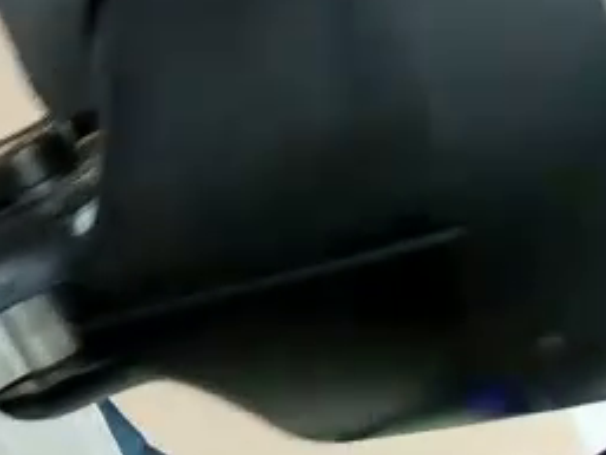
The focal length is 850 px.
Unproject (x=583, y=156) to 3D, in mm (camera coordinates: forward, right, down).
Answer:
(72, 25, -6)

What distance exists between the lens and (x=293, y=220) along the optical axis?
0.265 ft

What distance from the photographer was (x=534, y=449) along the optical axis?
66.9 cm

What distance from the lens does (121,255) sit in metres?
0.089

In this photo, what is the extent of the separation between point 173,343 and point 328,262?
0.075ft

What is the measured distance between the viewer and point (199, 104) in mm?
81

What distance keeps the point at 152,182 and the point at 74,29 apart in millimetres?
21

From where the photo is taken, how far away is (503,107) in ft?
0.236

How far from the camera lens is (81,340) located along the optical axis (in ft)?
0.321

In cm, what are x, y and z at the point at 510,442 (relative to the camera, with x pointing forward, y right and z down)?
(65.4, 16.9, 16.7)

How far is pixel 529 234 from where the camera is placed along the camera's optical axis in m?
0.076

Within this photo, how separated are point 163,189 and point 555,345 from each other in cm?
4.2

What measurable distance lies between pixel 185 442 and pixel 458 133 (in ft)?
1.410

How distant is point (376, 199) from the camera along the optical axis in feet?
0.255

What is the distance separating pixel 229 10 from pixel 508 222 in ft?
0.106

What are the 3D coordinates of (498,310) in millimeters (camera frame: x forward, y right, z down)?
(80, 19, 8)

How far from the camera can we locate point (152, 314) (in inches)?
3.63
